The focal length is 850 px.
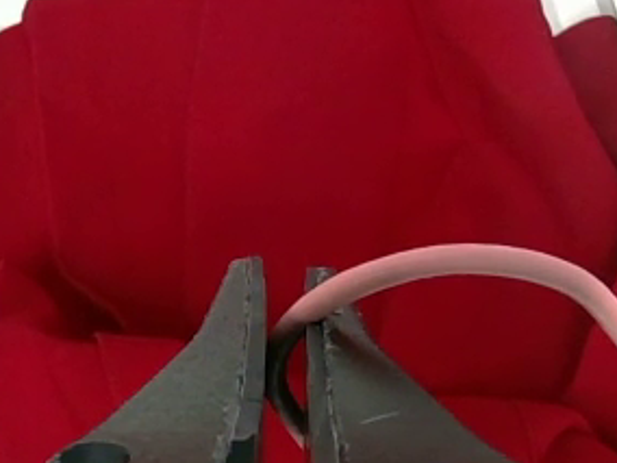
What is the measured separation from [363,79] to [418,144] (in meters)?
0.034

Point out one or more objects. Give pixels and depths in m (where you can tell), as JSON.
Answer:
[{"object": "hook", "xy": [498, 266]}, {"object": "skirt", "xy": [303, 92], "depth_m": 0.335}]

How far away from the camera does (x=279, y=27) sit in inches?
13.47

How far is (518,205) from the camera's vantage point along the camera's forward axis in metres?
0.301

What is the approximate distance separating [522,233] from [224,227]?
0.385 feet

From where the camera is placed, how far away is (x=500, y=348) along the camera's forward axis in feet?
0.968

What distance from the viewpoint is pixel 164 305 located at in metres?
0.353

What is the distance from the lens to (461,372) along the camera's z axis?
295mm

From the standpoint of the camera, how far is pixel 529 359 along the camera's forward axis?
0.966ft

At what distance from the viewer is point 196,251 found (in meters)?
0.349

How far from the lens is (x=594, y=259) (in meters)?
0.291

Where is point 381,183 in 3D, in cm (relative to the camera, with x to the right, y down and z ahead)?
(2.7, -1.7, 32.2)

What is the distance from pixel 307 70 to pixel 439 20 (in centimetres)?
5.3

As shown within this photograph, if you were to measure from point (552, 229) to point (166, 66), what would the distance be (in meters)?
0.174

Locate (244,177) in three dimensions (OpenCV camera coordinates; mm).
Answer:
(-26, -21, 341)
